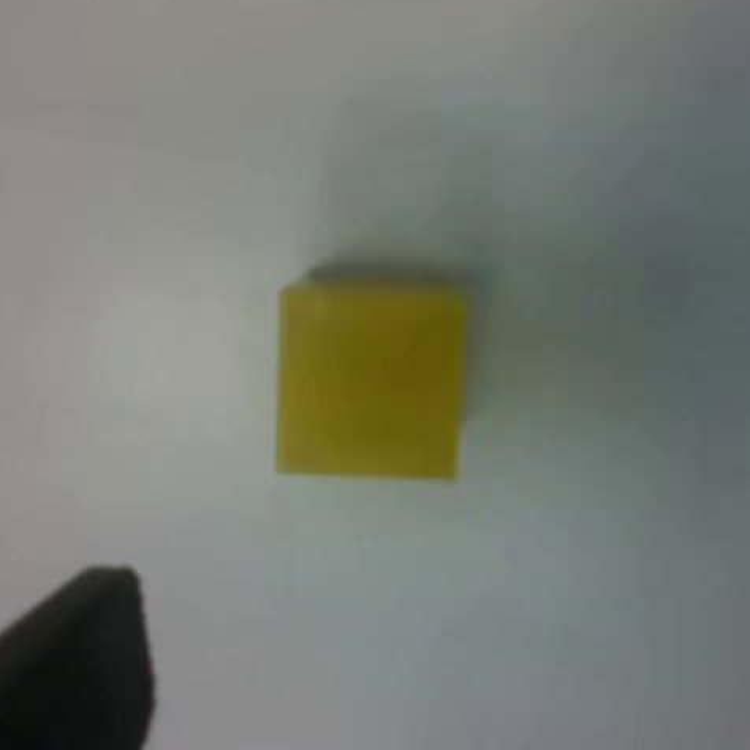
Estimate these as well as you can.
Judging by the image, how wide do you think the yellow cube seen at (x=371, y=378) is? 4.0cm
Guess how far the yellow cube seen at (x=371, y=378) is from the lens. 20.8cm
